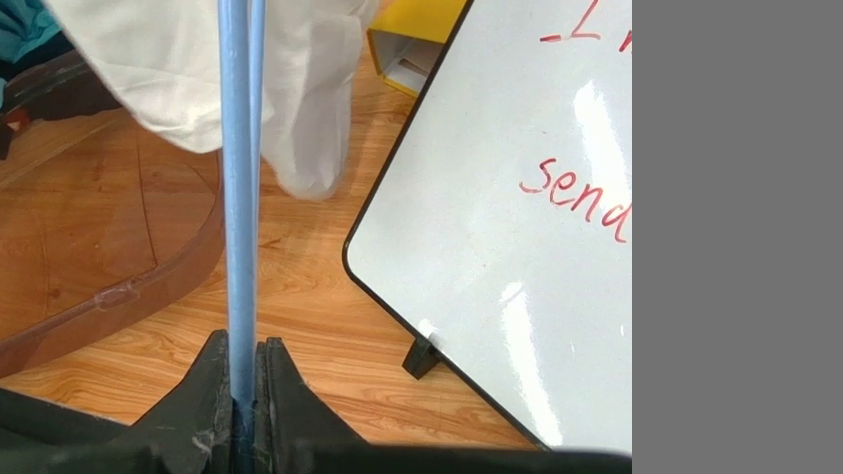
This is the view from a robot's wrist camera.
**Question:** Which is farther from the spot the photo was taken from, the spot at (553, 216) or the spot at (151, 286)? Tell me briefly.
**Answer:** The spot at (151, 286), it's more distant.

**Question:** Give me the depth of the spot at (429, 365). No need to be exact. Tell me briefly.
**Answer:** Somewhere near 48 cm.

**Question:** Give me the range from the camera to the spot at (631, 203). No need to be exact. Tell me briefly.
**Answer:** Maybe 38 cm.

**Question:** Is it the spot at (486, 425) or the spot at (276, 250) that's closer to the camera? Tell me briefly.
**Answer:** The closer one is the spot at (486, 425).

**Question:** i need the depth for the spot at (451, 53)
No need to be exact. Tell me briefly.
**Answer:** About 46 cm from the camera.

